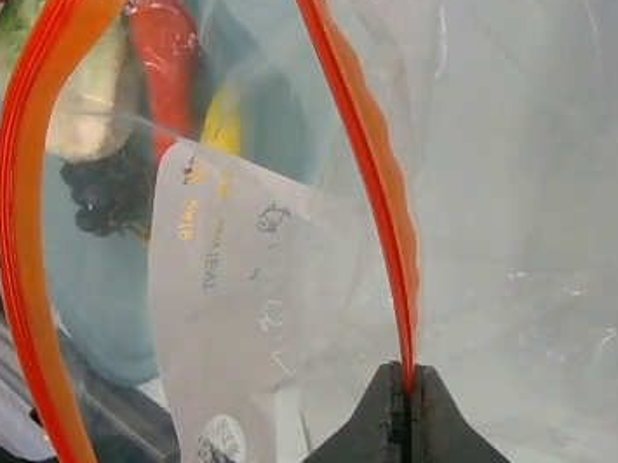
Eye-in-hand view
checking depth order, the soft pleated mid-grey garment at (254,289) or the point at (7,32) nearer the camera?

Not found.

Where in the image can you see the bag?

(582,225)

